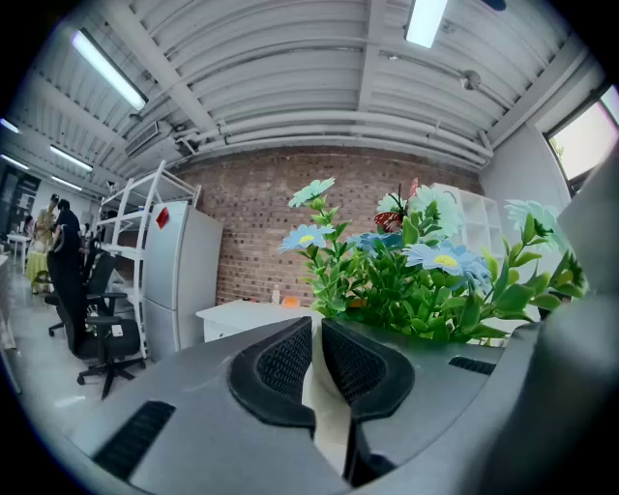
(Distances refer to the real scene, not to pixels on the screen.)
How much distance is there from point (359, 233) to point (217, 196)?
1.69 meters

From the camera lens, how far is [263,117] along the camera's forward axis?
45.03 inches

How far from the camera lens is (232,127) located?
1182mm

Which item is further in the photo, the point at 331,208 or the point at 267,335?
the point at 331,208

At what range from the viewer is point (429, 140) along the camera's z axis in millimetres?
1106

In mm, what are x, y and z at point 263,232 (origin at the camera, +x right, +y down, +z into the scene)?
(-496, -147, 1439)

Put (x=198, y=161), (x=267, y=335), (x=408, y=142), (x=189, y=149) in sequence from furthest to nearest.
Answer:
(x=198, y=161) → (x=189, y=149) → (x=408, y=142) → (x=267, y=335)

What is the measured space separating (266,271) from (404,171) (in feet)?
6.04

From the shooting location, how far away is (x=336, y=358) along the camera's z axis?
8.4 cm

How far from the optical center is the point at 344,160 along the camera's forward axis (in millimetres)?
1459

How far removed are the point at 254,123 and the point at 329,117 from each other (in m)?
0.74

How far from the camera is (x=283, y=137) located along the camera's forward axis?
1.37m

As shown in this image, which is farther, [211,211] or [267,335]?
[211,211]

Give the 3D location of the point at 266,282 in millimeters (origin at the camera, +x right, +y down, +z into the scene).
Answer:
(-449, 351, 1371)

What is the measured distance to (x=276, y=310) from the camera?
1096 mm

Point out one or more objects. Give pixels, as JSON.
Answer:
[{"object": "flowers", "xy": [416, 271]}]

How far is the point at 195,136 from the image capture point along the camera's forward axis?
1239 millimetres

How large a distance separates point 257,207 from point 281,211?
281 millimetres
